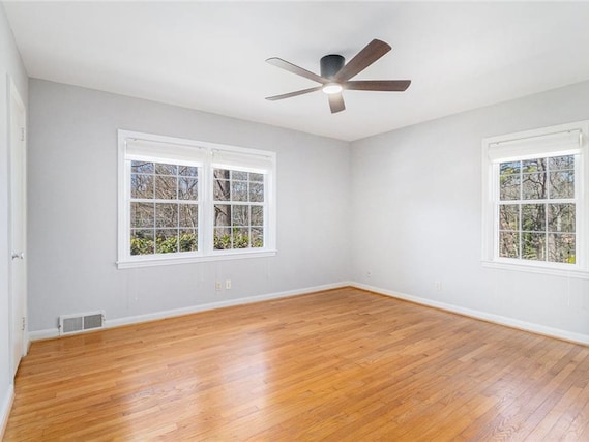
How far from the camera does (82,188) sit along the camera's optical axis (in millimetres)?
3446

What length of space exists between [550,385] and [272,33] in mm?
3507

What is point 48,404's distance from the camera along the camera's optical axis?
2120 millimetres

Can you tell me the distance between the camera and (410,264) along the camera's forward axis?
16.6 ft

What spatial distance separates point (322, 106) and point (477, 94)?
1.80 meters

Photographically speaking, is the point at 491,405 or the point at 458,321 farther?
the point at 458,321

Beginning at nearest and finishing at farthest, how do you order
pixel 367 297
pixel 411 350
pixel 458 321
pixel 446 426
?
pixel 446 426
pixel 411 350
pixel 458 321
pixel 367 297

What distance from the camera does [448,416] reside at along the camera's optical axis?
7.00 feet

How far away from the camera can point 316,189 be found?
557cm

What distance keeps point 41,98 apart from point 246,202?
8.77 feet

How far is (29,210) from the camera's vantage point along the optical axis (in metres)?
3.13

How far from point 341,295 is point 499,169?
2.87 m

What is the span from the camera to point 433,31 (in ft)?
8.34

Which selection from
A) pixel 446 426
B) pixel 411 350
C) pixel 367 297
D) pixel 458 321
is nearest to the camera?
pixel 446 426

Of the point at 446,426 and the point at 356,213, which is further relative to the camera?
the point at 356,213

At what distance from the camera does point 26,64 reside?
2908 mm

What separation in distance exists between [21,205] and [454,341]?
446 cm

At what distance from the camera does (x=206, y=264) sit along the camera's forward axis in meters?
4.32

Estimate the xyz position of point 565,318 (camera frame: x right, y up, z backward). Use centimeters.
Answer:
(293, -105, -358)

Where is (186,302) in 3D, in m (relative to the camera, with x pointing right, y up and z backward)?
(-1.43, -1.08, -4.14)

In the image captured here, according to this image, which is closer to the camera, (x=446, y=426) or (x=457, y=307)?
(x=446, y=426)

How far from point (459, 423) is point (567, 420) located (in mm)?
726

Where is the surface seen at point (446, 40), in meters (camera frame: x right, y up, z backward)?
(1.24, 1.48, -2.67)
